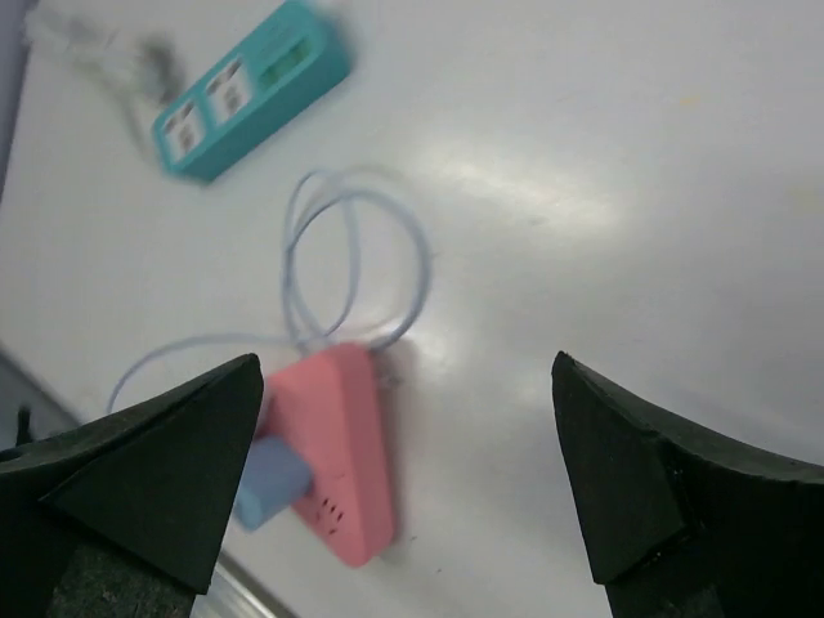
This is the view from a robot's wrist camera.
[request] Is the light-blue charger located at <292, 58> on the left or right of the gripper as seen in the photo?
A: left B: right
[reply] A: left
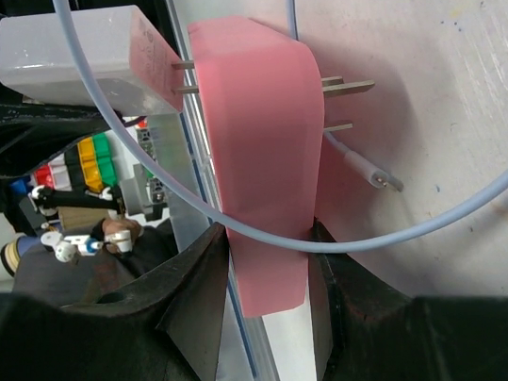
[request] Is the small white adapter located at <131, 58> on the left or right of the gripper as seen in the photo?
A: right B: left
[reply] B: left
